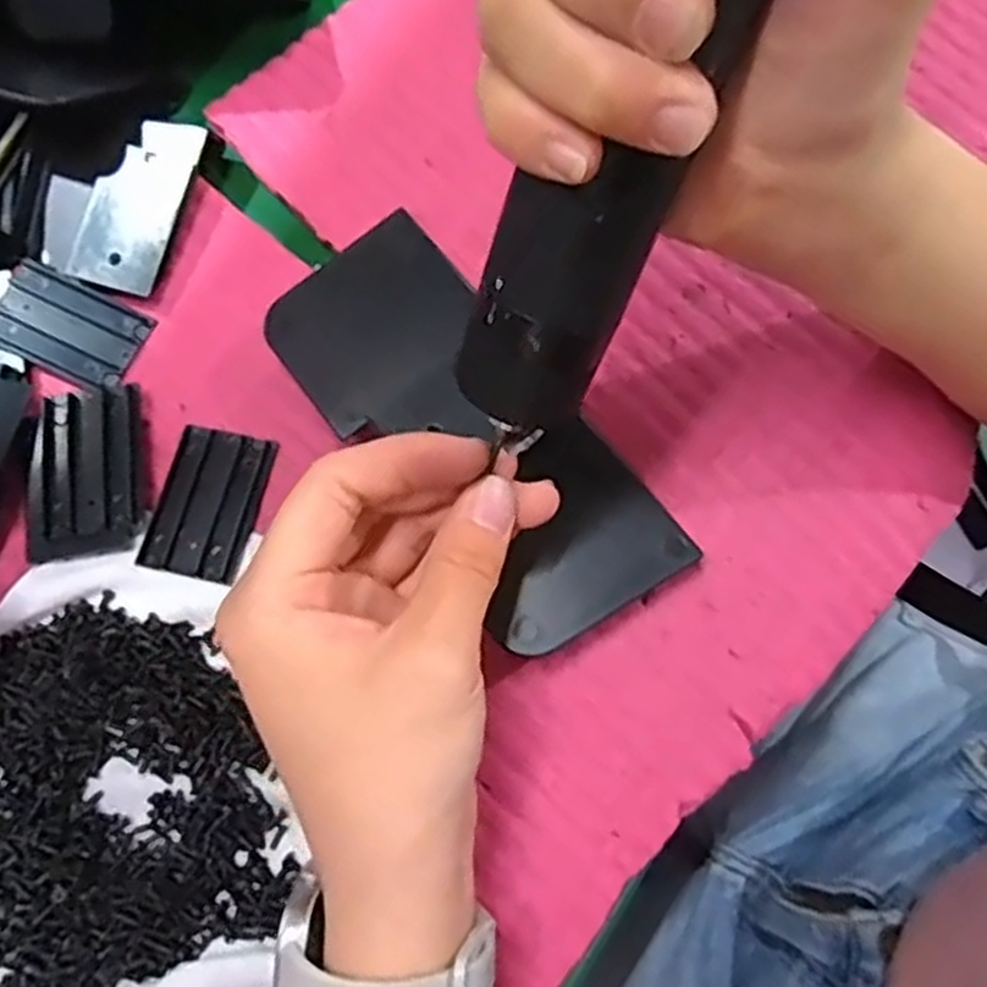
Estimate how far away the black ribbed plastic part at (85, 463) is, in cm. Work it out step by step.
Edges: (85, 390), (85, 555)
Actual span: about 5.9 cm
Span in pixels = 555 - 390 = 165 px
Focal length: about 910 px
Distance from the camera = focal length * actual span / span in pixels = 910 * 5.9 / 165 = 32.5 cm
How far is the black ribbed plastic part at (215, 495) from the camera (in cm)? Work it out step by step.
Edges: (236, 434), (182, 575)
Actual span: about 5.4 cm
Span in pixels = sqrt((236 - 182)^2 + (575 - 434)^2) = 151 px
Distance from the camera = focal length * actual span / span in pixels = 910 * 5.4 / 151 = 32.5 cm
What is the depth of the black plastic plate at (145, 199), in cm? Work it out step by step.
Edges: (165, 122), (107, 289)
Actual span: about 6.8 cm
Span in pixels = sqrt((165 - 107)^2 + (289 - 122)^2) = 177 px
Distance from the camera = focal length * actual span / span in pixels = 910 * 6.8 / 177 = 35.0 cm
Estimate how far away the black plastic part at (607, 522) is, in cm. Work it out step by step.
Edges: (334, 257), (614, 616)
Actual span: about 15.5 cm
Span in pixels = sqrt((614 - 334)^2 + (616 - 257)^2) = 455 px
Distance from the camera = focal length * actual span / span in pixels = 910 * 15.5 / 455 = 31.0 cm
